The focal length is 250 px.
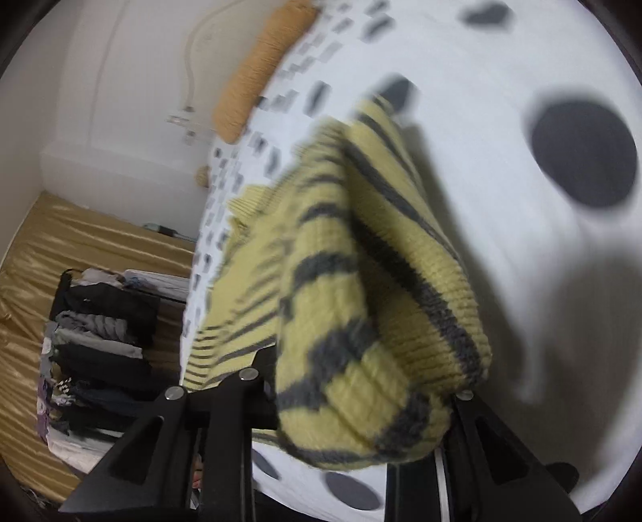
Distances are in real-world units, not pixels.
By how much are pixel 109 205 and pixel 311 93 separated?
2.327 meters

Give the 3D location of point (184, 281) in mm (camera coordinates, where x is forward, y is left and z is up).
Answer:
(1529, 928, -110)

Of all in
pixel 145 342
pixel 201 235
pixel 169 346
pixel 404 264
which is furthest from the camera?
pixel 169 346

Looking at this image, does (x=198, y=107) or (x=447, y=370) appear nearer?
(x=447, y=370)

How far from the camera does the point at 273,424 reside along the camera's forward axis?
0.064m

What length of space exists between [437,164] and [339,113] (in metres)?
0.157

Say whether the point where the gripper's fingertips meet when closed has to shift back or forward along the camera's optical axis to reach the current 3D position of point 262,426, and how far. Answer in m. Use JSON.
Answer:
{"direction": "back", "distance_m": 0.065}

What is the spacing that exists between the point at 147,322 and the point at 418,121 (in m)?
1.635

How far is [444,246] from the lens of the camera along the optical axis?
3.15 inches

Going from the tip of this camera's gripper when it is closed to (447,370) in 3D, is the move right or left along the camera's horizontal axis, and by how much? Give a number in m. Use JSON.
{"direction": "right", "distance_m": 0.038}

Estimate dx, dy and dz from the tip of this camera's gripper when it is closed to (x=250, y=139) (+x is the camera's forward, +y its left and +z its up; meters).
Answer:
(0.534, 0.209, 0.418)

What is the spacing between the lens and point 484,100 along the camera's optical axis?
89mm

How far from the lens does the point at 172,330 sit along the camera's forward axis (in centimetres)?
162.1

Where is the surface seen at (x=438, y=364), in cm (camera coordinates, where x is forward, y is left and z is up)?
(6.6, -3.7, -3.1)

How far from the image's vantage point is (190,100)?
1.357 m

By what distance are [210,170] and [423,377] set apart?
1.558m

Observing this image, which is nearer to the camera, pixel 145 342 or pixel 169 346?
pixel 145 342

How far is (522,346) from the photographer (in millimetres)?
62

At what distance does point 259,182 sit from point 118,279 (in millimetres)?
1600

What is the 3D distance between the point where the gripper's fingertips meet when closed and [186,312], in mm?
851

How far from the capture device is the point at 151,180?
5.512ft

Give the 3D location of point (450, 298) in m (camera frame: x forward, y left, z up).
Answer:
(0.071, -0.042, -0.011)

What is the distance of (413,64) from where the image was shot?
142 millimetres

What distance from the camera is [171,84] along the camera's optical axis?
1.189 metres

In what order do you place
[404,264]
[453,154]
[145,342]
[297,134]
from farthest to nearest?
[145,342]
[297,134]
[453,154]
[404,264]

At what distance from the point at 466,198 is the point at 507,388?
0.083m

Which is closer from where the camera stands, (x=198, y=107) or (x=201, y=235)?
(x=201, y=235)
